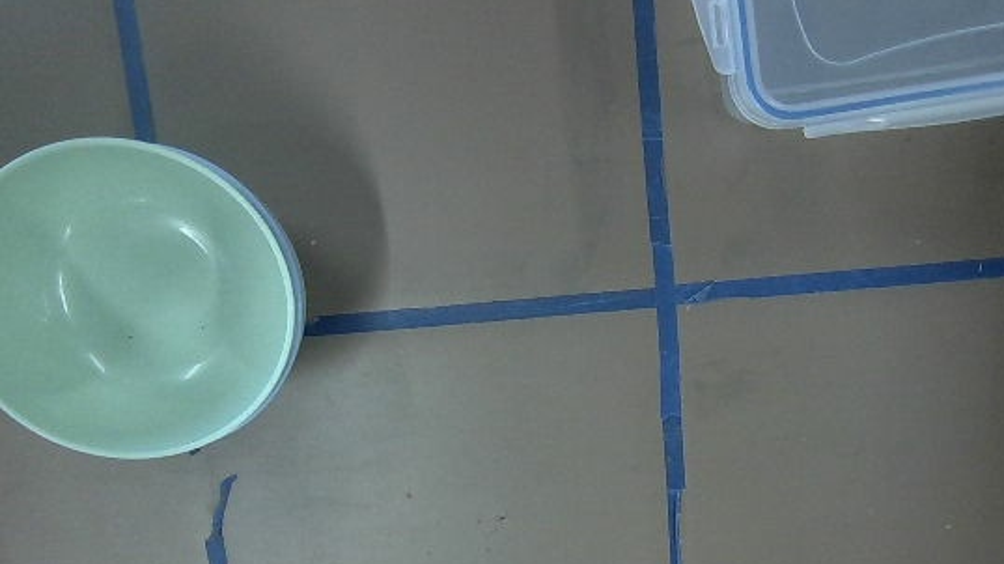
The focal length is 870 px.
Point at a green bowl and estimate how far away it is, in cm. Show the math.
Position in the image: (152, 282)
Opposite edges: (152, 144), (152, 456)
Apparent span = 456 - 144 = 312 px
Actual span ≈ 13.5 cm
Depth = focal length * actual span / apparent span = 870 * 13.5 / 312 = 37.6 cm
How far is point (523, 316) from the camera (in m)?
0.436
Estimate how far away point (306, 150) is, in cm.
42.0
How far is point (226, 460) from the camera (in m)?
0.451
